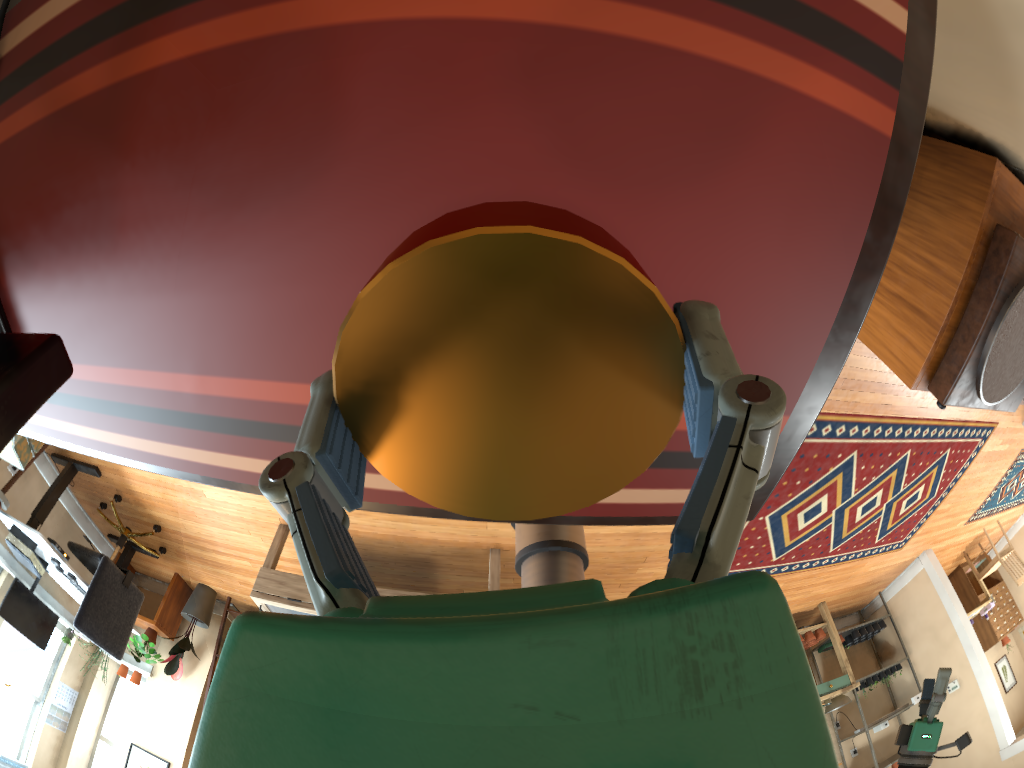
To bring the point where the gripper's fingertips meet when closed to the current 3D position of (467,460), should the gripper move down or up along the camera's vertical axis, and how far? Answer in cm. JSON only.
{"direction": "down", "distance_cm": 2.4}

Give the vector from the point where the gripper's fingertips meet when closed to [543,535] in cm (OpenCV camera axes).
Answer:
(5.8, 28.1, 63.9)

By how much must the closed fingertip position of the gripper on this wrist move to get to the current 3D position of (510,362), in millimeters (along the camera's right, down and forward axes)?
(0, -2, -23)

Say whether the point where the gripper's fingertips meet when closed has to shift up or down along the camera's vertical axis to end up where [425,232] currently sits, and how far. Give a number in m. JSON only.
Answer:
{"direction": "up", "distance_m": 0.034}

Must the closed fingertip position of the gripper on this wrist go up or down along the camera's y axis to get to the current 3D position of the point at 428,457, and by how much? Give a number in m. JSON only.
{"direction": "down", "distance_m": 0.024}

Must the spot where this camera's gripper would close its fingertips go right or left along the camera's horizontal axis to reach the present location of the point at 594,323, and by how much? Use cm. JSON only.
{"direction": "right", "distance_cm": 1.9}

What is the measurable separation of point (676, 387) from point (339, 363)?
0.284 ft

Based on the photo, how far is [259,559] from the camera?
7.223 ft

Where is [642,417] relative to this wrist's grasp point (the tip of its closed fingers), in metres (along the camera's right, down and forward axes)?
(0.035, 0.012, -0.014)

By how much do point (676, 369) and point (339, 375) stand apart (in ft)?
0.281

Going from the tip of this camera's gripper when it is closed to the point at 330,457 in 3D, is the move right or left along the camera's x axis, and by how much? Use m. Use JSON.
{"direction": "left", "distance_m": 0.044}

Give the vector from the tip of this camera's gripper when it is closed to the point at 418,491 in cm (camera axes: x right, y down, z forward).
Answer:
(-2.9, 3.6, 0.4)

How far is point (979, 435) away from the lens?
1704mm

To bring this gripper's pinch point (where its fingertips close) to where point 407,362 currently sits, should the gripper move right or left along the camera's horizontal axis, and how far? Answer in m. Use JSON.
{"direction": "left", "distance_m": 0.025}

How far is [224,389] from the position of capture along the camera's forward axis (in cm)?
23.1

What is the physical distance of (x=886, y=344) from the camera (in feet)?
2.046

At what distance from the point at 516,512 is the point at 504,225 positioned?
0.294 ft

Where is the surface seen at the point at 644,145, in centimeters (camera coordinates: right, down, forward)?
(5.6, -10.0, 15.9)

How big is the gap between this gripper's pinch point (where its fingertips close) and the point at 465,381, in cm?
2.3

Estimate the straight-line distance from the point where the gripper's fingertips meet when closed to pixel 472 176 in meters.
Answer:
0.095
